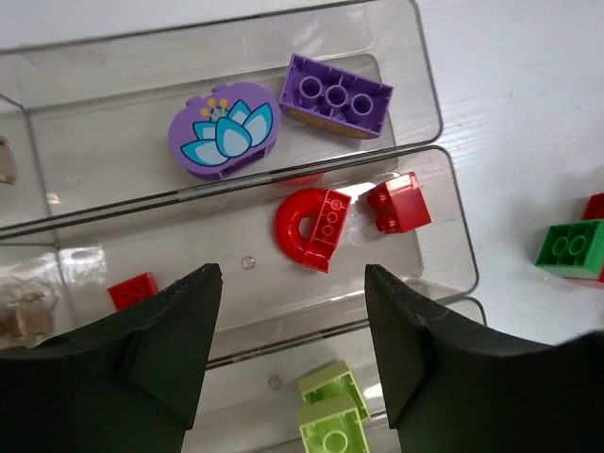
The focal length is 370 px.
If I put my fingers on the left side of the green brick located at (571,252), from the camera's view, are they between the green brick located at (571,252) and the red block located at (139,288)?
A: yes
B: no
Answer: A
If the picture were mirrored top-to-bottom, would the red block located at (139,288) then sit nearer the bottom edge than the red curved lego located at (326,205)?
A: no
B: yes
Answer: A
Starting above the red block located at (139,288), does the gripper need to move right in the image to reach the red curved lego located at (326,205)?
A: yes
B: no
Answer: A
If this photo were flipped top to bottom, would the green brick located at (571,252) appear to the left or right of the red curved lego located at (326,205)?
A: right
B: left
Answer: A
